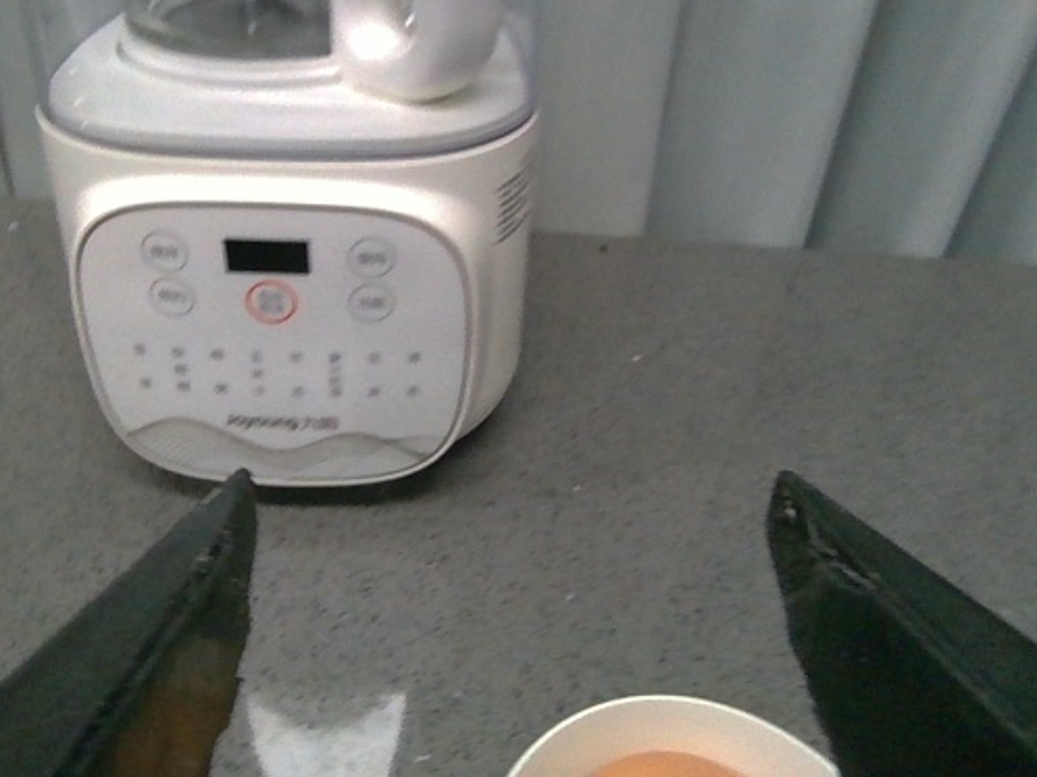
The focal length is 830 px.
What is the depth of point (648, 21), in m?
0.52
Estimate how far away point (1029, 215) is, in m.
0.59
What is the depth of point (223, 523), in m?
0.09
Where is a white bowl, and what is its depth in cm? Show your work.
Location: (621, 728)
Opposite edges: (532, 745), (806, 745)
Apparent size = 806 − 532 = 274 px
Real size ≈ 7.7 cm
Distance = focal length × real size ÷ apparent size = 830 × 7.7 ÷ 274 = 23.3 cm
